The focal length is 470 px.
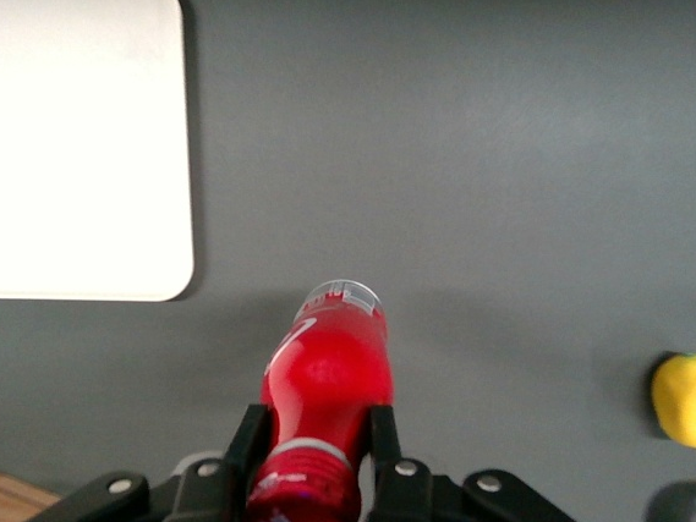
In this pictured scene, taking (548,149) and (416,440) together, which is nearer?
(548,149)

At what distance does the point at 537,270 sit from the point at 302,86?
25.2 cm

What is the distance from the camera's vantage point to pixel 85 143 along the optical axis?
1.297ft

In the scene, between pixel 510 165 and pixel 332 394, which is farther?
pixel 510 165

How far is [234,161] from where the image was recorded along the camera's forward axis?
397mm

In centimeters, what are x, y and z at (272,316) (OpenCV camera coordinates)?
(-6.7, 4.9, 41.6)

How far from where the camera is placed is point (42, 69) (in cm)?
38.7

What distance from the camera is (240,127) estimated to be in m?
0.393

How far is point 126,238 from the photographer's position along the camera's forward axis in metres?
0.407

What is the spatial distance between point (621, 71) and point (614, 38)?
2.6 centimetres

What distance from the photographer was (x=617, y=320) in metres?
0.412

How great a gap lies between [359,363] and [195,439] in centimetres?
33.8

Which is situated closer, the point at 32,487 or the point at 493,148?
the point at 493,148

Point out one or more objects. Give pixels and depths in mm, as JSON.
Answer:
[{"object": "coke bottle", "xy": [321, 378], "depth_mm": 153}]

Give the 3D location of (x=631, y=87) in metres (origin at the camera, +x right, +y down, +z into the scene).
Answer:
(0.229, -0.140, 0.383)

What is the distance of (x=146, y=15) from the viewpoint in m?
0.379

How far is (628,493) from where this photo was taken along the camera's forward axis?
43.6 cm

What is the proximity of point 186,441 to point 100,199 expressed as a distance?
23.4 centimetres
